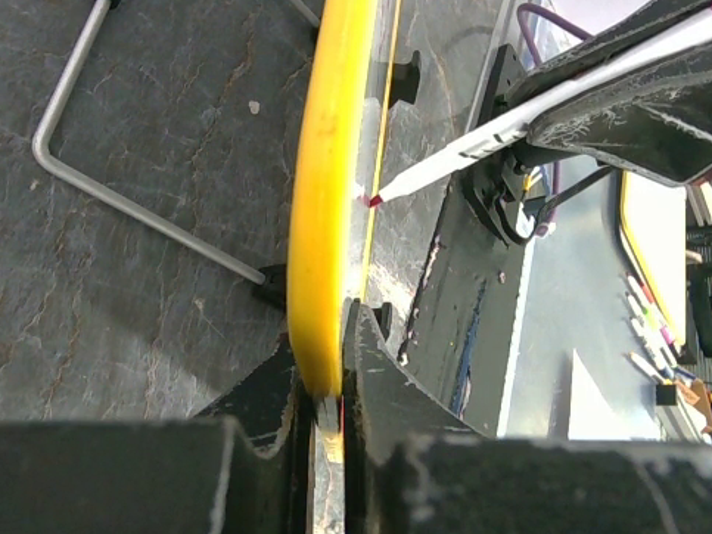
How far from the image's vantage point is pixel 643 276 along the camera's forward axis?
779 millimetres

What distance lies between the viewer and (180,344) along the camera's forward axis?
0.216 metres

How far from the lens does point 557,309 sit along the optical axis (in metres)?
0.537

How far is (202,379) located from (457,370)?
0.197 meters

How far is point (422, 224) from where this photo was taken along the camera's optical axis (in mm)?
371

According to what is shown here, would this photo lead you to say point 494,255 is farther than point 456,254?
Yes

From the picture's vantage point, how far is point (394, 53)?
0.378 m

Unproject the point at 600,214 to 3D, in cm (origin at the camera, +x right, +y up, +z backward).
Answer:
(29.7, 6.4, -70.9)

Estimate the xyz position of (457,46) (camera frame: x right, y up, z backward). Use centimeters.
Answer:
(8.2, 17.8, -46.2)

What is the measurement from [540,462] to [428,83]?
40.4 centimetres

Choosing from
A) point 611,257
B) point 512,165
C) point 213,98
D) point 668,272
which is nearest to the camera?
point 213,98

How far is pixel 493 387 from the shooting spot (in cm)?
40.5

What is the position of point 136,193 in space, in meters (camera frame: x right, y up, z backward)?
(-0.081, 0.027, -0.209)

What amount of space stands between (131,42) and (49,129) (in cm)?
5.4

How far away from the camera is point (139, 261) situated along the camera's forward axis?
207 millimetres

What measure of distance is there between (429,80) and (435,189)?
83mm

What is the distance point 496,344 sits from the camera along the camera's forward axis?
0.421 metres

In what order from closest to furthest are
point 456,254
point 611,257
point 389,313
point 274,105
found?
point 274,105 < point 389,313 < point 456,254 < point 611,257

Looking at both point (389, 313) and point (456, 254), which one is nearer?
point (389, 313)

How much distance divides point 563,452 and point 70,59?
21.4 cm

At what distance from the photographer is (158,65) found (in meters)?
0.225

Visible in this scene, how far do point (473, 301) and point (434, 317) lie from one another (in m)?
0.055

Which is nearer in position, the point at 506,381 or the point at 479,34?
the point at 506,381
